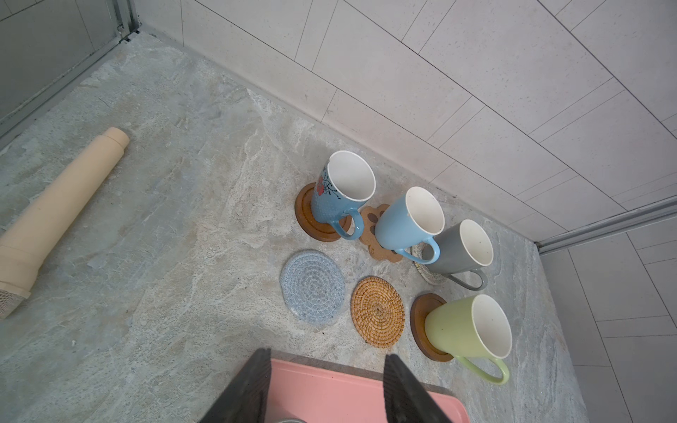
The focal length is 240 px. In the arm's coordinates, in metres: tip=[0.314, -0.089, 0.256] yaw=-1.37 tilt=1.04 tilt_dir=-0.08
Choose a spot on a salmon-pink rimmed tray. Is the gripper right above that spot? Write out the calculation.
Salmon-pink rimmed tray: pixel (318, 395)
Going straight down, the gripper lands at: (236, 366)
Error right in the image ≈ 0.109 m
Error up in the image ≈ -0.032 m
Image right, in the arm's axes = (cos(yaw), sin(yaw)) = (cos(-1.37), sin(-1.37)) = (0.199, -0.980)
Image up, in the arm's axes = (-sin(yaw), cos(yaw)) = (0.980, 0.199)
Move = error right * image right + error up * image up = 0.109 * (0.199, -0.980) + (-0.032) * (0.980, 0.199) = (-0.010, -0.113) m
New position = tip + move = (0.314, -0.089) + (-0.010, -0.113) = (0.304, -0.202) m
Length of the move = sqrt((-0.010)^2 + (-0.113)^2) = 0.113 m
Lined up (within 0.02 m)? 0.113 >= 0.02, so no
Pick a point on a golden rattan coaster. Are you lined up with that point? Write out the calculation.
Golden rattan coaster: pixel (377, 307)
Going straight down, the gripper lands at: (236, 366)
Error right in the image ≈ 0.213 m
Error up in the image ≈ 0.080 m
Image right, in the arm's axes = (cos(yaw), sin(yaw)) = (cos(-1.37), sin(-1.37)) = (0.199, -0.980)
Image up, in the arm's axes = (-sin(yaw), cos(yaw)) = (0.980, 0.199)
Move = error right * image right + error up * image up = 0.213 * (0.199, -0.980) + 0.080 * (0.980, 0.199) = (0.121, -0.193) m
New position = tip + move = (0.314, -0.089) + (0.121, -0.193) = (0.435, -0.282) m
Length of the move = sqrt(0.121^2 + (-0.193)^2) = 0.228 m
Lined up (within 0.02 m)? 0.228 >= 0.02, so no
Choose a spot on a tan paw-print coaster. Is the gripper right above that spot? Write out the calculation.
Tan paw-print coaster: pixel (370, 213)
Going straight down, the gripper lands at: (236, 366)
Error right in the image ≈ 0.214 m
Error up in the image ≈ 0.250 m
Image right, in the arm's axes = (cos(yaw), sin(yaw)) = (cos(-1.37), sin(-1.37)) = (0.199, -0.980)
Image up, in the arm's axes = (-sin(yaw), cos(yaw)) = (0.980, 0.199)
Move = error right * image right + error up * image up = 0.214 * (0.199, -0.980) + 0.250 * (0.980, 0.199) = (0.288, -0.160) m
New position = tip + move = (0.314, -0.089) + (0.288, -0.160) = (0.602, -0.249) m
Length of the move = sqrt(0.288^2 + (-0.160)^2) = 0.329 m
Lined up (within 0.02 m)? 0.329 >= 0.02, so no
